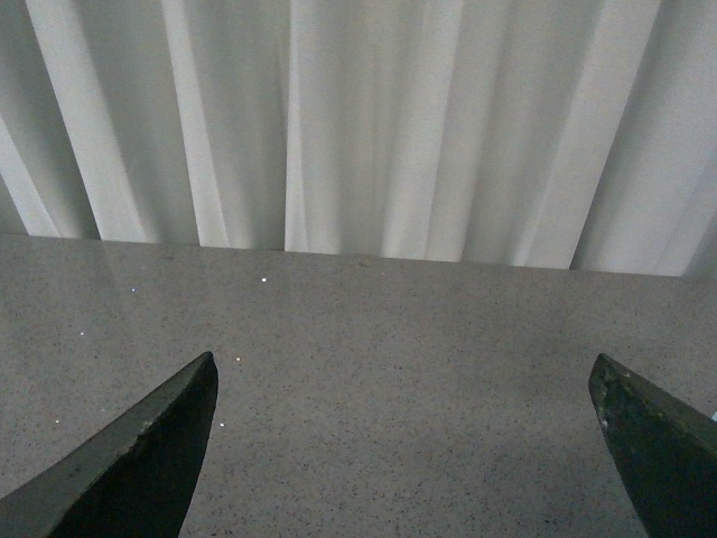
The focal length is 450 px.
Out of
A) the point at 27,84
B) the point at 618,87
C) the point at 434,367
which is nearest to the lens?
the point at 434,367

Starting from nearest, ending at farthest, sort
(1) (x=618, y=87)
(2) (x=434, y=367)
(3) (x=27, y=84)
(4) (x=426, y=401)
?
1. (4) (x=426, y=401)
2. (2) (x=434, y=367)
3. (1) (x=618, y=87)
4. (3) (x=27, y=84)

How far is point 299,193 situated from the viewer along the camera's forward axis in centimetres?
62.7

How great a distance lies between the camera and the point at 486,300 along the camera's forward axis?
601 millimetres

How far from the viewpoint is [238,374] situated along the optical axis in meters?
0.470

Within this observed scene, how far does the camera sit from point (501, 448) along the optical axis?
1.316ft

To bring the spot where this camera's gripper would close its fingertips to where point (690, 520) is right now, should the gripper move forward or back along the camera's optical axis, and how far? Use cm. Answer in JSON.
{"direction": "back", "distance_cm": 2.8}

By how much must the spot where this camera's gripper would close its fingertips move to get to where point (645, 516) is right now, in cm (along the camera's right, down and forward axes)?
(4.5, 2.4, -1.8)

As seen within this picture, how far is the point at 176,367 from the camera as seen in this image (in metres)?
0.475

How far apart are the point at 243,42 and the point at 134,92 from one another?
16.7cm

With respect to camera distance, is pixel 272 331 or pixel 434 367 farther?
pixel 272 331

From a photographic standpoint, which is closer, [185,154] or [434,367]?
[434,367]

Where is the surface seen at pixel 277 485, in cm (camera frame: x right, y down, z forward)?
(-6.6, 17.2, 36.4)

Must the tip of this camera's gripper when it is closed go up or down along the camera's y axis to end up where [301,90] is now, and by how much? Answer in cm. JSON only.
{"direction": "up", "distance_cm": 24.6}

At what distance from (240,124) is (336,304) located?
10.68 inches

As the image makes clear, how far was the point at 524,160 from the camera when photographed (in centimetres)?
60.5

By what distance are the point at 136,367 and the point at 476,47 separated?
52.2 cm

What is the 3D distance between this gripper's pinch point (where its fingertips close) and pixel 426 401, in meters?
0.365

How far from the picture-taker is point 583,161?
0.579 meters

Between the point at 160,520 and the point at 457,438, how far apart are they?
0.371 meters

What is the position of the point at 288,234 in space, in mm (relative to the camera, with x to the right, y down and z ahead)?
(-105, -62, 677)

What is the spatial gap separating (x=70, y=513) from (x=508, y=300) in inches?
23.45

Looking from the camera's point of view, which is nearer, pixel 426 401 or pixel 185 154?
pixel 426 401

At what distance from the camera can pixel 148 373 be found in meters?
0.466

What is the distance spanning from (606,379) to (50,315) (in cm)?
62.4

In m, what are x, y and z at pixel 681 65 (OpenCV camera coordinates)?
(0.377, -0.245, 0.516)

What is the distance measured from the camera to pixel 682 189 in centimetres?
58.9
